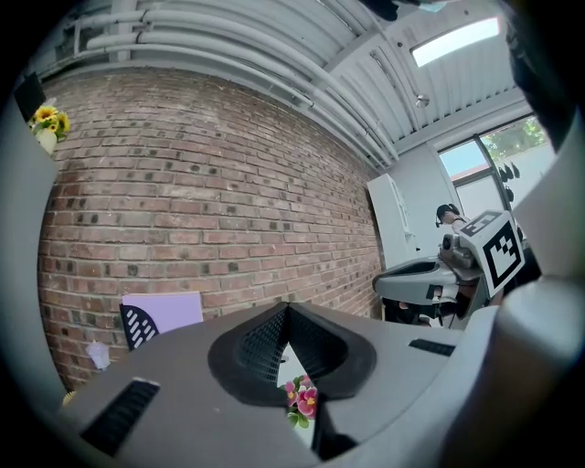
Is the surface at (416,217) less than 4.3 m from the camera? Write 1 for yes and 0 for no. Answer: 1
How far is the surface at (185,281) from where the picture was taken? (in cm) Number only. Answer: 39.6
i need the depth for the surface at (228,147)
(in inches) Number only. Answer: 23.9
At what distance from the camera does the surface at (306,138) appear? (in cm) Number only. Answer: 106.5
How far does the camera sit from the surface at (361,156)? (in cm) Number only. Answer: 197.1
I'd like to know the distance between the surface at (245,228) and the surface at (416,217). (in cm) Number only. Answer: 276.7
